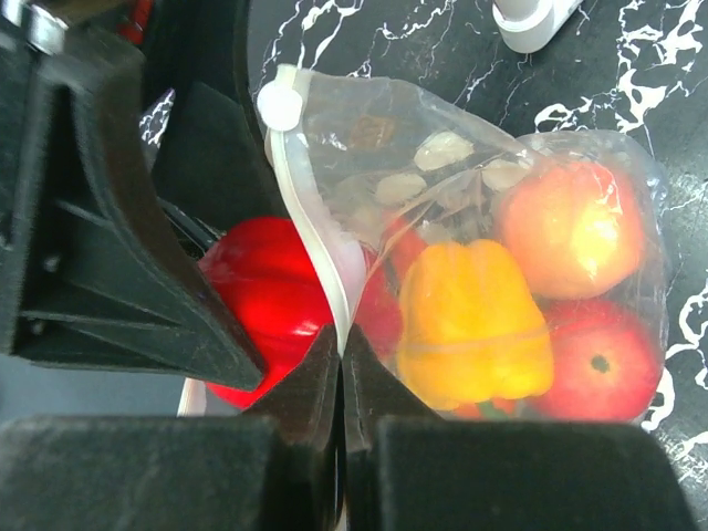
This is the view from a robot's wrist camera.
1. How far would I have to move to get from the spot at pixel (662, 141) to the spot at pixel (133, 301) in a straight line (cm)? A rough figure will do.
31 cm
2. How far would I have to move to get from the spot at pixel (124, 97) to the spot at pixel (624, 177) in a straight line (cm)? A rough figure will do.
28 cm
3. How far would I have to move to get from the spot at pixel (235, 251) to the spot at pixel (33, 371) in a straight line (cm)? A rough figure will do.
59 cm
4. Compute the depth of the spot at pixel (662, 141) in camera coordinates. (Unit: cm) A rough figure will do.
29 cm
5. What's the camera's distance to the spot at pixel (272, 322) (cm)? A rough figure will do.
16 cm
